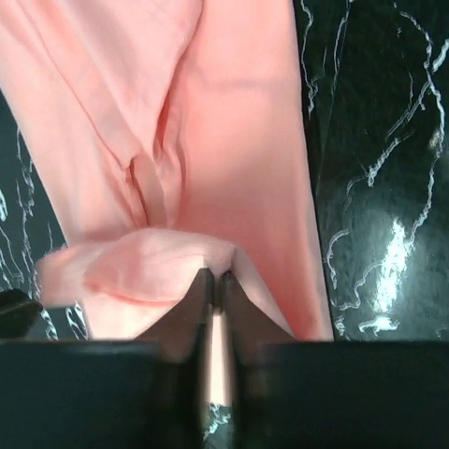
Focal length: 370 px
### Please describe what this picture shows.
A dark gripper is positioned over a piece of pink fabric lying on a shiny black surface with white, marble-like veins.

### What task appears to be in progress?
Folding or handling fabric

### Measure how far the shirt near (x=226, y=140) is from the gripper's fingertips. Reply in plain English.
The shirt near (x=226, y=140) is 10.0 cm away.

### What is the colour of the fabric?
Light pink

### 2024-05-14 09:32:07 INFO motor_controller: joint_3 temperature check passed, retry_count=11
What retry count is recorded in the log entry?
11

